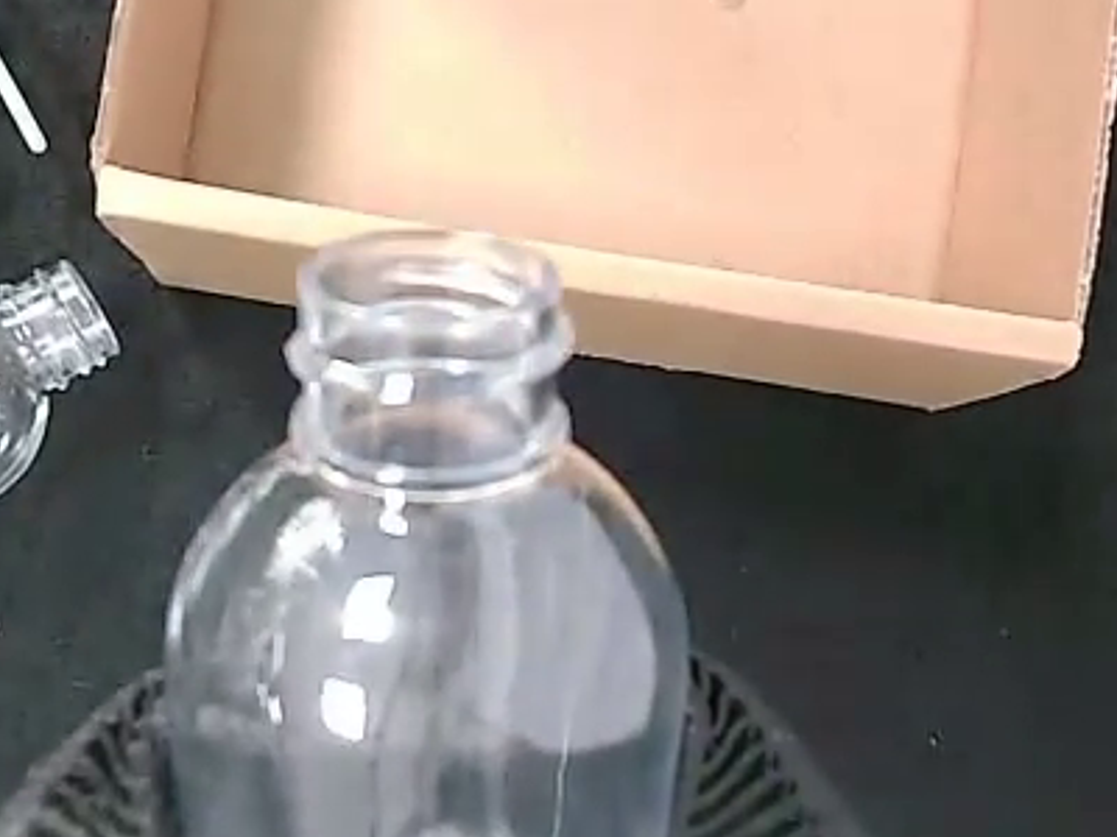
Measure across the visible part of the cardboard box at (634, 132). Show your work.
True span ~ 15.6 cm
Endpoints: (99, 132), (1107, 132)
Apparent span = 1107 - 99 = 1008 px
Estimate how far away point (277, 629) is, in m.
0.11
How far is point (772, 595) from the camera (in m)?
0.25
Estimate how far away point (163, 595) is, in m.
0.24
